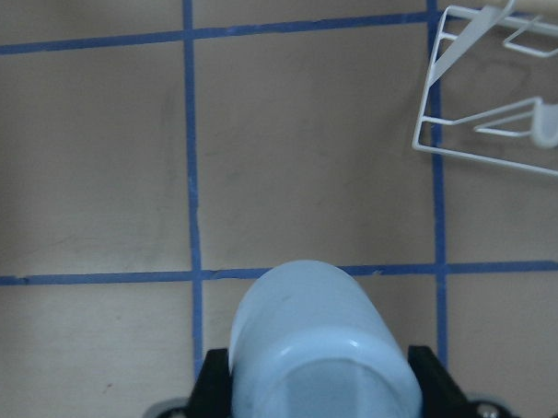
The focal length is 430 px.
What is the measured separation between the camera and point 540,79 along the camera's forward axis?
1.284 feet

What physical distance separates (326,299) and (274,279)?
0.038m

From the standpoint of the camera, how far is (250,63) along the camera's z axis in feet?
1.374

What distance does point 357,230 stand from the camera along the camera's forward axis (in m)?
0.411

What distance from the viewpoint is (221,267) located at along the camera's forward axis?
42.4 cm

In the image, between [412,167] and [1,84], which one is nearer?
[412,167]

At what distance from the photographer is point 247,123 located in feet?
1.377

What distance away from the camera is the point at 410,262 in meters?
0.406

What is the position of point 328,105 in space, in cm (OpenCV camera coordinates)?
(4.8, -10.0, 41.2)

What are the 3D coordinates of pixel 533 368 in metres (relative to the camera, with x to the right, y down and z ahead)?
(0.242, 0.152, 0.396)

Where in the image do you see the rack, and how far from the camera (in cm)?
(505, 132), 39.6 cm

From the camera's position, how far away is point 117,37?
1.421 feet

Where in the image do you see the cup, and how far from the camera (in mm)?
(315, 342), 135 mm

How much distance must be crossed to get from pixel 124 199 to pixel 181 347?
0.525ft

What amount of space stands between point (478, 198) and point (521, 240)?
0.186ft

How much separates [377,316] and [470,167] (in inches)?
11.11

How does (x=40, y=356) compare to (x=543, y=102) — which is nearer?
(x=543, y=102)

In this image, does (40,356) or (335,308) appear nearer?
(335,308)

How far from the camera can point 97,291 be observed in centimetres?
43.7
